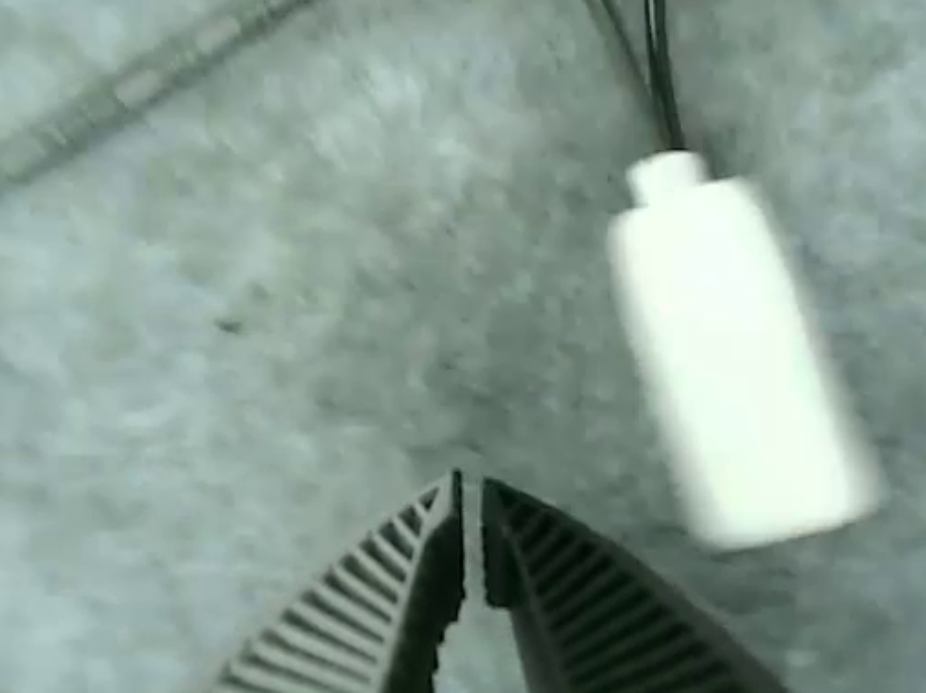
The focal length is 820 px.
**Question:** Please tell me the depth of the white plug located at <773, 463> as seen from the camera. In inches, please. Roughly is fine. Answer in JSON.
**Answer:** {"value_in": 5}

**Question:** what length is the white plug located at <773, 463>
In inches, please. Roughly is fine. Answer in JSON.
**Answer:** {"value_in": 2}

